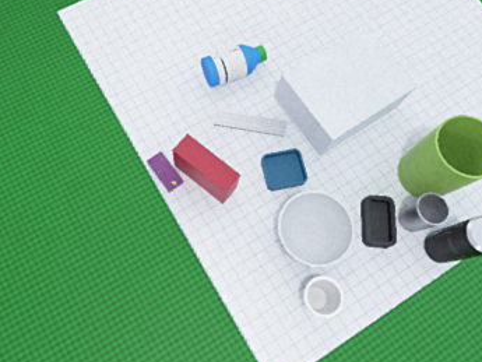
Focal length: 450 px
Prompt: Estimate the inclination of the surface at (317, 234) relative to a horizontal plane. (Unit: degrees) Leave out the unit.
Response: 1

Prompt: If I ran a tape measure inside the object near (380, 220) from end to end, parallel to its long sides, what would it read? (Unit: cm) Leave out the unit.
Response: 6.9

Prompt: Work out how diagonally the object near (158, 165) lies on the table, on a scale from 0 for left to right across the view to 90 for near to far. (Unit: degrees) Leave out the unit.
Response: 52

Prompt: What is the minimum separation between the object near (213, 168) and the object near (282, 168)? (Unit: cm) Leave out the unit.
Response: 5.1

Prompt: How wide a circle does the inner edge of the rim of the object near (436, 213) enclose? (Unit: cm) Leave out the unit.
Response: 4.6

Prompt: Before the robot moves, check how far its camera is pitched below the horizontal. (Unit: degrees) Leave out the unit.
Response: 73

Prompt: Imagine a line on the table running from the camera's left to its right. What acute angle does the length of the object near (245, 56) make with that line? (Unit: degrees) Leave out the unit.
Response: 24

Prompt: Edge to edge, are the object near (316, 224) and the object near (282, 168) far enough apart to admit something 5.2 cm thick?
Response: No

